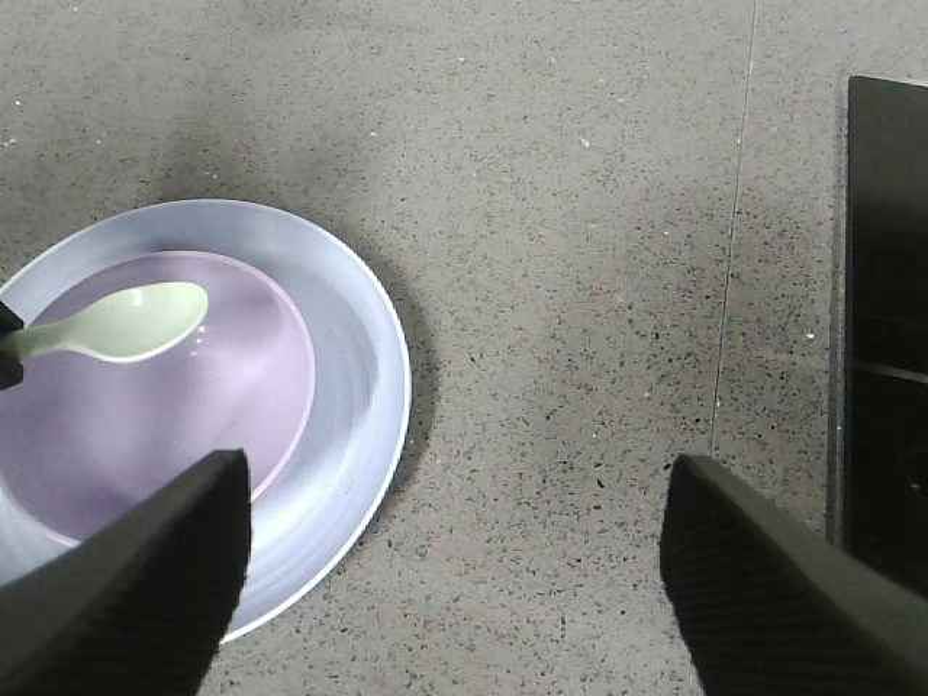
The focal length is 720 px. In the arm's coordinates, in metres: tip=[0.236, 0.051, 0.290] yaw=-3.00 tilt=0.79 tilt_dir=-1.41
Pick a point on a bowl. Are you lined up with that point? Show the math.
Bowl: pixel (123, 427)
Spot straight below the gripper: (461, 592)
Gap right in the image ≈ -0.153 m
Gap up in the image ≈ 0.068 m
Image right, in the arm's axes = (cos(yaw), sin(yaw)) = (cos(-3.00), sin(-3.00)) = (-0.990, -0.141)
Image up, in the arm's axes = (-sin(yaw), cos(yaw)) = (0.141, -0.990)
Move = gap right · image right + gap up · image up = -0.153 · (-0.990, -0.141) + 0.068 · (0.141, -0.990) = (0.161, -0.046) m
Goal = tip + move = (0.236, 0.051) + (0.161, -0.046) = (0.397, 0.005) m
Length of the move = √(0.161² + (-0.046)²) = 0.167 m
Lined up (within 0.02 m)? 0.167 ≥ 0.02, so no
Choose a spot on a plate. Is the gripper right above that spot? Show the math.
Plate: pixel (321, 500)
Spot straight below the gripper: (461, 592)
Gap right in the image ≈ -0.062 m
Gap up in the image ≈ 0.037 m
Image right, in the arm's axes = (cos(yaw), sin(yaw)) = (cos(-3.00), sin(-3.00)) = (-0.990, -0.141)
Image up, in the arm's axes = (-sin(yaw), cos(yaw)) = (0.141, -0.990)
Move = gap right · image right + gap up · image up = -0.062 · (-0.990, -0.141) + 0.037 · (0.141, -0.990) = (0.067, -0.028) m
Goal = tip + move = (0.236, 0.051) + (0.067, -0.028) = (0.303, 0.023) m
Length of the move = √(0.067² + (-0.028)²) = 0.073 m
Lined up (within 0.02 m)? 0.073 ≥ 0.02, so no
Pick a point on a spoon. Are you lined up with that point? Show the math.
Spoon: pixel (134, 325)
Spot straight below the gripper: (461, 592)
Gap right in the image ≈ -0.155 m
Gap up in the image ≈ 0.115 m
Image right, in the arm's axes = (cos(yaw), sin(yaw)) = (cos(-3.00), sin(-3.00)) = (-0.990, -0.141)
Image up, in the arm's axes = (-sin(yaw), cos(yaw)) = (0.141, -0.990)
Move = gap right · image right + gap up · image up = -0.155 · (-0.990, -0.141) + 0.115 · (0.141, -0.990) = (0.170, -0.092) m
Goal = tip + move = (0.236, 0.051) + (0.170, -0.092) = (0.406, -0.041) m
Length of the move = √(0.170² + (-0.092)²) = 0.193 m
Lined up (within 0.02 m)? 0.193 ≥ 0.02, so no
